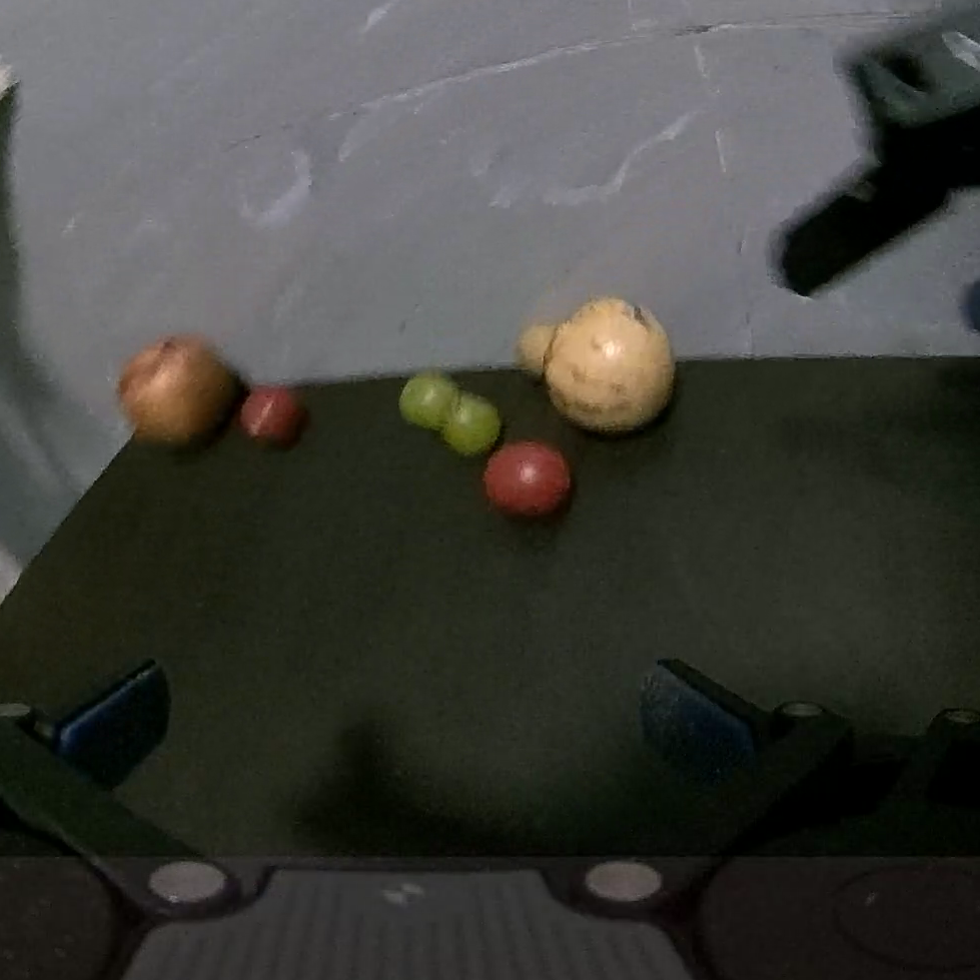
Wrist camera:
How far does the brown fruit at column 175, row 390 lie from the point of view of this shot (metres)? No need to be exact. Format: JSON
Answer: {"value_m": 0.39}
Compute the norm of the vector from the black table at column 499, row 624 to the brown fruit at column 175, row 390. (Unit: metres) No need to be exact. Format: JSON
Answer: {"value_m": 0.24}
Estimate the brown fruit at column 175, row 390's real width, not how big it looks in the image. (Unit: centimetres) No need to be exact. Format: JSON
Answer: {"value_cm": 7}
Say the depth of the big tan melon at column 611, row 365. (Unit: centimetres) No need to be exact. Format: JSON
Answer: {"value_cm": 26}
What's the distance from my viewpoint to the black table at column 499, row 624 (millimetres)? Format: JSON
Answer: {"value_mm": 238}
